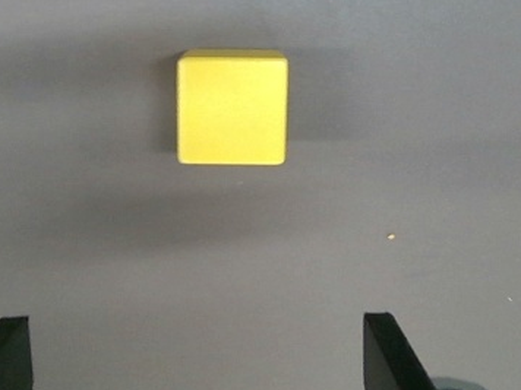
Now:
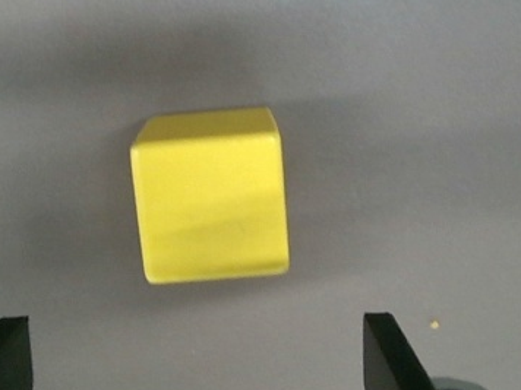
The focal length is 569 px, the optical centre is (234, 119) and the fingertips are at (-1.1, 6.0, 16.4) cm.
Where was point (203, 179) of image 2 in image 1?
[229, 87]
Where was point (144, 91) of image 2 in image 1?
[186, 28]
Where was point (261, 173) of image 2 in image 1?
[271, 87]
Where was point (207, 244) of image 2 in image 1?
[226, 135]
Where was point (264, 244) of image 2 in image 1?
[268, 140]
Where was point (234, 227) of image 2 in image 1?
[248, 124]
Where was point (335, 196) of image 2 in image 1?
[324, 124]
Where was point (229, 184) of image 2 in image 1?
[247, 93]
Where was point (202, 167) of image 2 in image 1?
[229, 78]
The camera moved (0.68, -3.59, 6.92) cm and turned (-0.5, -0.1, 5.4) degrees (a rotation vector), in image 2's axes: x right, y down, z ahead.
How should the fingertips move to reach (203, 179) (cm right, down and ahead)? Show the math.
Match in image 1: (229, 87)
Lens distortion: small
Corrected for the turn = (229, 87) rotated by (0.5, 0.1, -5.4) degrees = (227, 83)
Disparity in y = 83 - 179 = -96 px
Pixels from centre = 83 - 119 = -36 px
Depth = (focal length * move down - pixels from centre * move ahead) / disparity = (569 * (-3.59) - (-36) * 6.92) / (-96) = (-2042.71 - (-249.12)) / (-96) = -1793.59 / (-96) = 18.7 cm
Right of the camera = (x - centre x) * depth / focal length = (203 - 234) * 18.7 / 569 = -1.0 cm
Down from the camera = (y - centre y) * depth / focal length = (179 - 119) * 18.7 / 569 = 2.0 cm
From the fingertips = (right, down, depth) - fingertips = (-1.0, 2.0, 18.7) - (-1.1, 6.0, 16.4) = (0.1, -4.0, 2.3) cm
Between the fingers? no
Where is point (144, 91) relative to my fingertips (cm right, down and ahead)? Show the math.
Match in image 1: (186, 28)
Lens distortion: small
Corrected for the turn = (186, 28) rotated by (0.5, 0.1, -5.4) degrees = (178, 28)
Disparity in y = 28 - 91 = -63 px
Pixels from centre = 28 - 119 = -91 px
Depth = (focal length * move down - pixels from centre * move ahead) / disparity = (569 * (-3.59) - (-91) * 6.92) / (-63) = (-2042.71 - (-629.72)) / (-63) = -1412.99 / (-63) = 22.4 cm
Right of the camera = (x - centre x) * depth / focal length = (144 - 234) * 22.4 / 569 = -3.5 cm
Down from the camera = (y - centre y) * depth / focal length = (91 - 119) * 22.4 / 569 = -1.1 cm
From the fingertips = (right, down, depth) - fingertips = (-3.5, -1.1, 22.4) - (-1.1, 6.0, 16.4) = (-2.4, -7.1, 6.0) cm
Between the fingers? no
